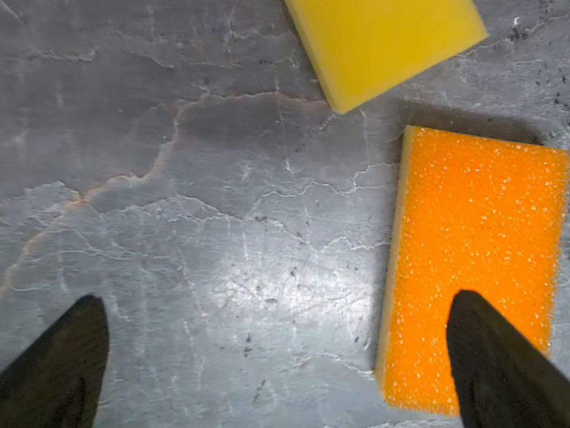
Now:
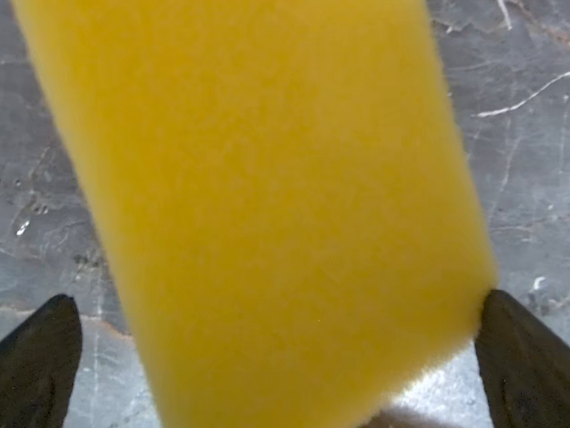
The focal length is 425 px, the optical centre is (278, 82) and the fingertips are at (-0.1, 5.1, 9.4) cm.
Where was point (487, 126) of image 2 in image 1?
out of view
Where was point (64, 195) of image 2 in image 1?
[248, 30]
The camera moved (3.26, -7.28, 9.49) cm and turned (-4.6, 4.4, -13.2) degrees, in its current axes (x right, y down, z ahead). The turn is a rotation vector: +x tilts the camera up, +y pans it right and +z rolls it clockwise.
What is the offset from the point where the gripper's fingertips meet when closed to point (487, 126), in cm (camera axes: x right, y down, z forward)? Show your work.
Match in image 1: out of view, so can't triangulate
Depth ≈ 11.7 cm
Right of the camera = (x - centre x) × depth / focal length = (487 - 278) × 11.7 / 425 = 5.8 cm
Down from the camera = (y - centre y) × depth / focal length = (126 - 82) × 11.7 / 425 = 1.2 cm
From the fingertips = (right, down, depth) - fingertips = (5.8, 1.2, 11.7) - (-0.1, 5.1, 9.4) = (5.9, -3.9, 2.3) cm
Would the fingertips close on that exact spot? no
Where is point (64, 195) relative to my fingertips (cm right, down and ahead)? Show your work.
Match in image 1: (248, 30)
Lens distortion: small
Without the rotation = (248, 30) rotated by (4.6, -4.4, 13.2) degrees = (232, -15)
Parallax in y = -15 - 195 = -210 px
Pixels from centre = -15 - 82 = -97 px
Depth = (focal length × move down - pixels from centre × move ahead) / parallax = (425 × (-7.28) - (-97) × 9.49) / (-210) = (-3094 - (-920.53)) / (-210) = -2173.47 / (-210) = 10.3 cm
Right of the camera = (x - centre x) × depth / focal length = (64 - 278) × 10.3 / 425 = -5.2 cm
Down from the camera = (y - centre y) × depth / focal length = (195 - 82) × 10.3 / 425 = 2.7 cm
From the fingertips = (right, down, depth) - fingertips = (-5.2, 2.7, 10.3) - (-0.1, 5.1, 9.4) = (-5.1, -2.4, 0.9) cm
Would the fingertips close on that exact spot? no
